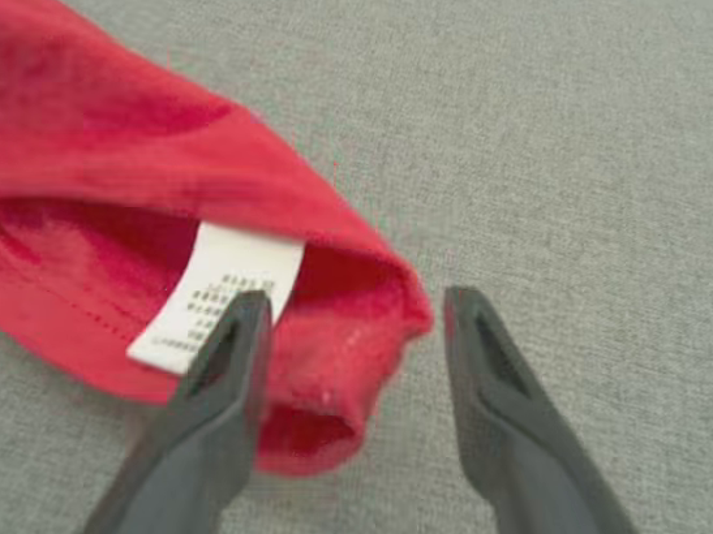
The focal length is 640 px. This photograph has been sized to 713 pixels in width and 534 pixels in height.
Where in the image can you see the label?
[196,305]

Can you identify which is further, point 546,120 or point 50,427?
point 546,120

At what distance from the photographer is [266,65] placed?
24.3 cm

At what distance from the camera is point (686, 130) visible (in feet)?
0.837

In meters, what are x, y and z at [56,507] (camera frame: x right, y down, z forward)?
(-0.067, 0.054, 0.140)

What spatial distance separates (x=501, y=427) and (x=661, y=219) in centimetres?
16.6

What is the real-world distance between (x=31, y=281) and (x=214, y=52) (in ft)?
0.402

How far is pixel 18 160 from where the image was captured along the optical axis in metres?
0.168

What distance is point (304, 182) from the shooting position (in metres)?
0.142

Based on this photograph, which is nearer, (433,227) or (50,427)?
(50,427)

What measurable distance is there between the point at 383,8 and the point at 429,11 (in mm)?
21

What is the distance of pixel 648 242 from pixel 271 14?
0.174 metres

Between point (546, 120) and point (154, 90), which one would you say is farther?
point (546, 120)

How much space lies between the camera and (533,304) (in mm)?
189

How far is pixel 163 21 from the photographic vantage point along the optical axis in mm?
254

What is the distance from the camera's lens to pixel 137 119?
0.162 metres

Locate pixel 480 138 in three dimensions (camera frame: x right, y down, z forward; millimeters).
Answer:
(44, -46, 232)

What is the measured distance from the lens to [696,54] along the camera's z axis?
304 mm
